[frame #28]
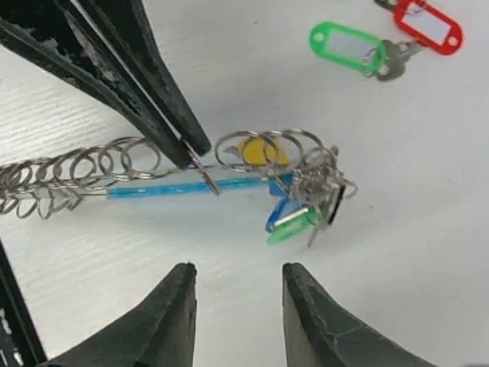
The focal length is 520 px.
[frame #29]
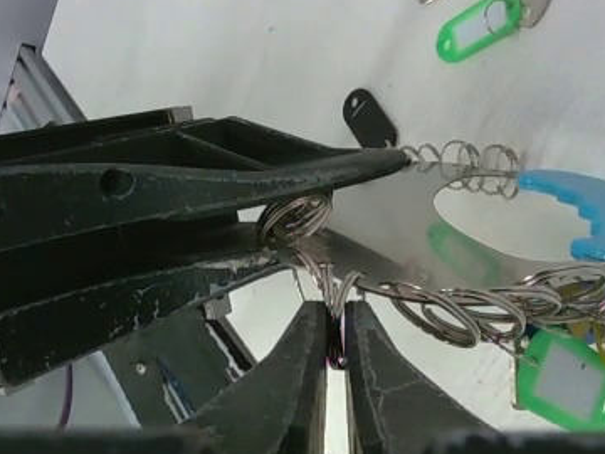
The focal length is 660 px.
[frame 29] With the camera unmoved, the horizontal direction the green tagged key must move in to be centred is left.
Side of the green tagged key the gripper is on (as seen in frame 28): left
